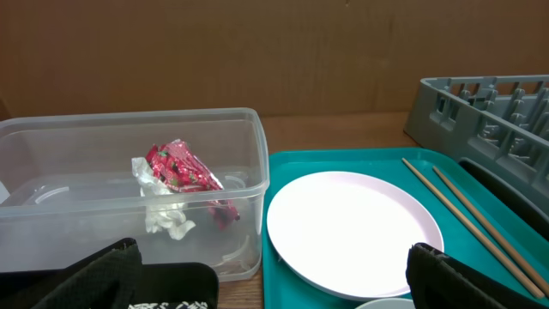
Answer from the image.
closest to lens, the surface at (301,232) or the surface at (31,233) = surface at (31,233)
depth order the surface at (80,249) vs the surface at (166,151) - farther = surface at (166,151)
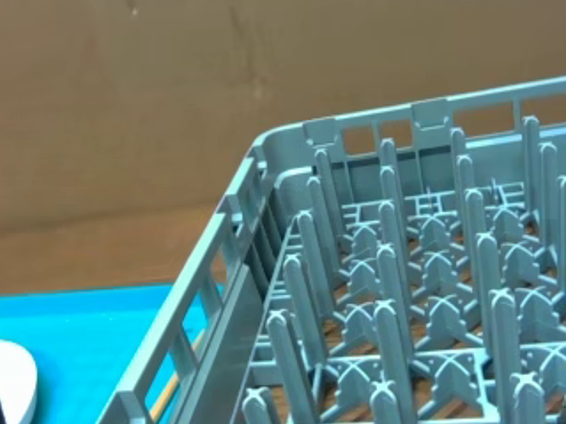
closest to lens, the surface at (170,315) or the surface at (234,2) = surface at (170,315)
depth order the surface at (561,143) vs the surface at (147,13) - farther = surface at (147,13)
